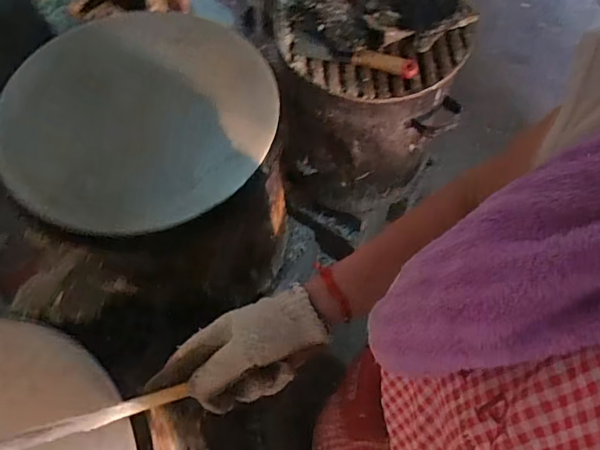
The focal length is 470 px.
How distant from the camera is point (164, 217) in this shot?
59.8 centimetres

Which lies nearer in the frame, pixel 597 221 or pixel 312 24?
pixel 597 221

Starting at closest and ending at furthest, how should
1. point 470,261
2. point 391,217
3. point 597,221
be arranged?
point 597,221 → point 470,261 → point 391,217

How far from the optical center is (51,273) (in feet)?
4.61

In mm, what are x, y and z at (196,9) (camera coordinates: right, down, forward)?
(-221, -462, 1007)

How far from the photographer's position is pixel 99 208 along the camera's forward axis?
1.990 ft

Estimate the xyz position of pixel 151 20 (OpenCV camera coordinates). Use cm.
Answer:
(-21.9, -30.5, 70.3)

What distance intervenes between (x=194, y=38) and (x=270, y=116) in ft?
0.58

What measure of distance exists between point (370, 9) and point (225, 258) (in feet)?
1.78

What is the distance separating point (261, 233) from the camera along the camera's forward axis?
2.875 ft

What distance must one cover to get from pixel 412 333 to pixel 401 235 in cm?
19.1

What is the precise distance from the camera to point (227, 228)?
0.83 metres

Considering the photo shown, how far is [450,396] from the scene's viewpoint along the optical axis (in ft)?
0.93

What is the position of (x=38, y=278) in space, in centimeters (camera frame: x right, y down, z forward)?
(-74.2, 14.7, 142.1)

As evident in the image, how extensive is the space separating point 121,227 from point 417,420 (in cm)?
42.8

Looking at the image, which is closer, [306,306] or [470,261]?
[470,261]

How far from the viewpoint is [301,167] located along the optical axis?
1.16 meters

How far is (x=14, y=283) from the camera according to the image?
1.46 meters

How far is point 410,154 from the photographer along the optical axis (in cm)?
106.2

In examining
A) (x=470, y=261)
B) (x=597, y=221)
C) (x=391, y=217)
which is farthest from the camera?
(x=391, y=217)

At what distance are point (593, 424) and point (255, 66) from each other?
65.7cm

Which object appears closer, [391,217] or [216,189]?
[216,189]

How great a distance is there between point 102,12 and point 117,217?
60.3 cm
